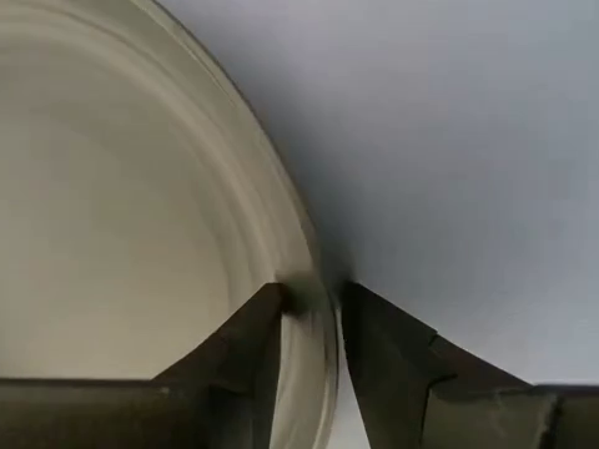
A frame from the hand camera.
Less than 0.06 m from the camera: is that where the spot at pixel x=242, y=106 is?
No.
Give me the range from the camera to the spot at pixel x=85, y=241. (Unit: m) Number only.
0.125
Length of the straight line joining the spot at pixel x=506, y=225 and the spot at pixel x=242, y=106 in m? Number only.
0.071
